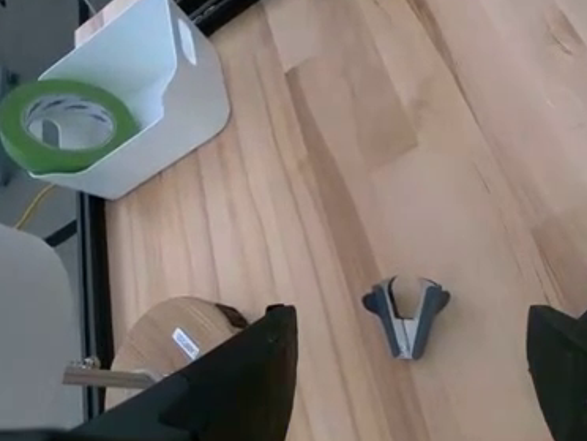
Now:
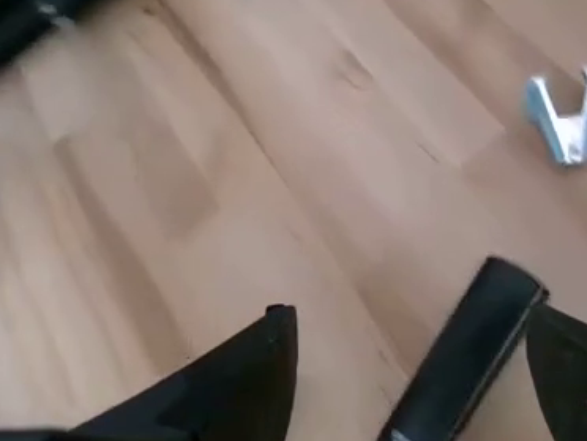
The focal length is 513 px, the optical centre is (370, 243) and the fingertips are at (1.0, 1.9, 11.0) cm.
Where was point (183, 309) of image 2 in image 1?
[372, 225]
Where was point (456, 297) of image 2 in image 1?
out of view
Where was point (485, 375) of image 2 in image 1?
out of view
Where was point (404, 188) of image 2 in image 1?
out of view
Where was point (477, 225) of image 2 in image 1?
out of view
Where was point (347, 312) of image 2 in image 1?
[521, 254]
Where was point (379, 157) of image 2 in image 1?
[578, 119]
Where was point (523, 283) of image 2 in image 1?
out of view
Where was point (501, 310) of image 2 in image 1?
out of view
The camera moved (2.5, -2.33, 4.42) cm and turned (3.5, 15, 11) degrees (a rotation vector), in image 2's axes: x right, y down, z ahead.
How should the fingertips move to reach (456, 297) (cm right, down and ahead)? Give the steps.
Match in image 1: out of view, so can't triangulate
Depth ~ 29.4 cm
Right of the camera = (x - centre x) * depth / focal length = (456 - 370) * 29.4 / 513 = 4.9 cm
Down from the camera = (y - centre y) * depth / focal length = (297 - 243) * 29.4 / 513 = 3.1 cm
From the fingertips = (right, down, depth) - fingertips = (4.9, 3.1, 29.4) - (1.0, 1.9, 11.0) = (3.9, 1.2, 18.4) cm
Between the fingers? no
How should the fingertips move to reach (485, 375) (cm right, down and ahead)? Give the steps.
Match in image 1: out of view, so can't triangulate
Depth ~ 23.4 cm
Right of the camera = (x - centre x) * depth / focal length = (485 - 370) * 23.4 / 513 = 5.2 cm
Down from the camera = (y - centre y) * depth / focal length = (375 - 243) * 23.4 / 513 = 6.0 cm
From the fingertips = (right, down, depth) - fingertips = (5.2, 6.0, 23.4) - (1.0, 1.9, 11.0) = (4.2, 4.1, 12.4) cm
Between the fingers? no
